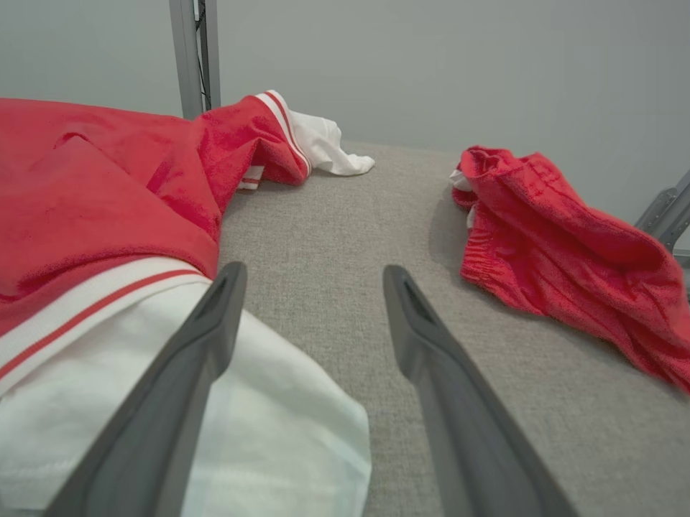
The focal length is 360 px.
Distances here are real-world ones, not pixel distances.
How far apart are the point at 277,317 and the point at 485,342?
0.364 feet

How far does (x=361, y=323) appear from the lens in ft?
0.608

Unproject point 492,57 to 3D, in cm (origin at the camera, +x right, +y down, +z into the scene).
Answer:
(25.4, -34.9, 62.0)

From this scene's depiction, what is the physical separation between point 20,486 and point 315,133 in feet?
0.868

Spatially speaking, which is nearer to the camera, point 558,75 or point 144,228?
point 144,228

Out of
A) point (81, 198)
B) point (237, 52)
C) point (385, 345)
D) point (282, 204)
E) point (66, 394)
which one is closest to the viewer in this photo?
point (66, 394)

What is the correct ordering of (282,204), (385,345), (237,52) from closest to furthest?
(385,345)
(282,204)
(237,52)

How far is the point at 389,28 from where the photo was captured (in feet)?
1.910

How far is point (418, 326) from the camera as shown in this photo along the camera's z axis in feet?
0.283

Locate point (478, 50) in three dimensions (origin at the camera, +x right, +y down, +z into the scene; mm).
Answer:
(227, -356, 613)

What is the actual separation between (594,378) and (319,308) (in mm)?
149

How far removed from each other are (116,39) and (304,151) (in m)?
0.511

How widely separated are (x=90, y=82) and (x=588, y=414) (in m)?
0.793

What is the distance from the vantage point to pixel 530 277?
0.685ft

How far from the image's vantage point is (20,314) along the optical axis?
0.113m

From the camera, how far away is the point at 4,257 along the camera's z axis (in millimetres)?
114

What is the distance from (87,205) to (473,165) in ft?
0.737

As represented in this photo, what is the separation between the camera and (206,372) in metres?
0.074

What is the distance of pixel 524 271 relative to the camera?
211mm

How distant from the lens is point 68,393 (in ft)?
0.355

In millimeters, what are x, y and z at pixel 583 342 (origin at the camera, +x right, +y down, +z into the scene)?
(135, 48, 209)

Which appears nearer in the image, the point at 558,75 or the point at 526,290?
the point at 526,290

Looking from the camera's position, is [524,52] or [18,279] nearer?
[18,279]
